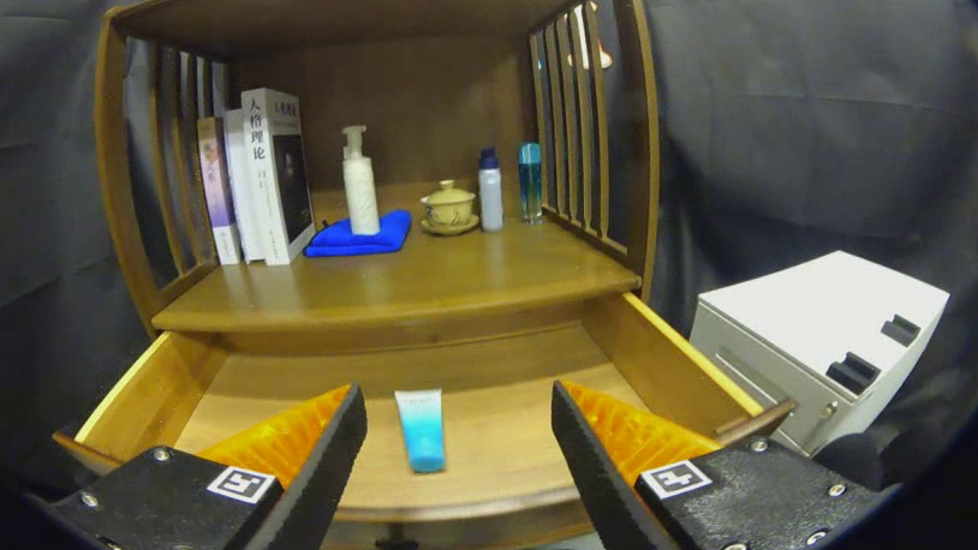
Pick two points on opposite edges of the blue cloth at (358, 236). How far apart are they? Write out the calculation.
True size ≈ 15.3 cm
Opposite edges: (306, 246), (408, 228)
Apparent size = √((408 - 306)² + (246 - 228)²) = 104 px
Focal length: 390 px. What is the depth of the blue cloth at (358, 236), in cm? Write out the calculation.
Depth = focal length × true size / apparent size = 390 × 15.3 / 104 = 57.4 cm
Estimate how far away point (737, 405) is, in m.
0.192
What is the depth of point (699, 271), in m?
1.095
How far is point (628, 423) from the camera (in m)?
0.100
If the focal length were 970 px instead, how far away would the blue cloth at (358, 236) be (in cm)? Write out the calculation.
Depth = focal length × true size / apparent size = 970 × 15.3 / 104 = 142.7 cm
